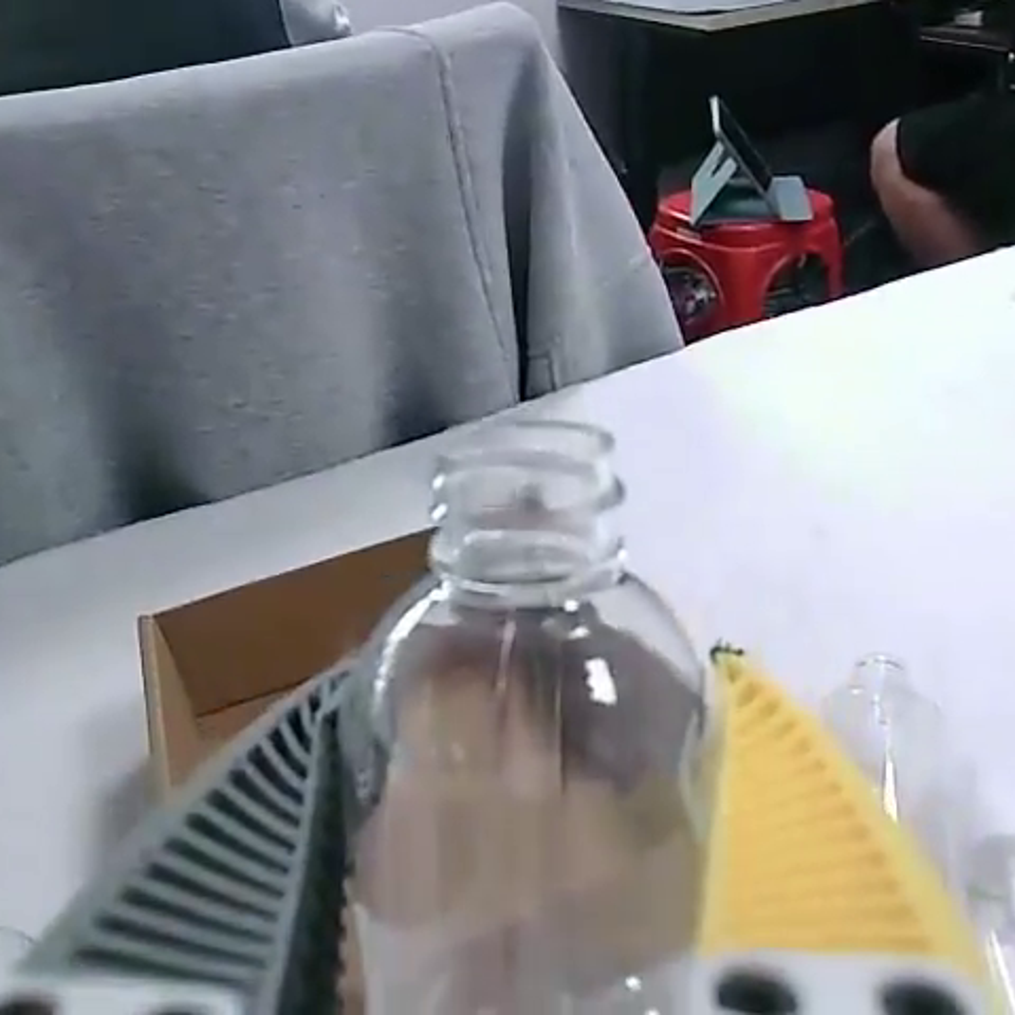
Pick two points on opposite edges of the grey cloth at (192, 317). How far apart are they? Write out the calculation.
Physical span ≈ 18.5 cm
Opposite edges: (120, 82), (245, 489)
Span in pixels = √((245 − 120)² + (489 − 82)²) = 426 px
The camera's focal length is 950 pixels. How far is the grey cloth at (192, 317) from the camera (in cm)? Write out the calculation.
Distance from the camera = focal length × physical span / span in pixels = 950 × 18.5 / 426 = 41.3 cm
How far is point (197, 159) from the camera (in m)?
0.39
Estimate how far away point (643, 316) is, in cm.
54.2
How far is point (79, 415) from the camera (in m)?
0.43
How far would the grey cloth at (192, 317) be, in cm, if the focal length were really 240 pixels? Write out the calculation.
Distance from the camera = focal length × physical span / span in pixels = 240 × 18.5 / 426 = 10.4 cm
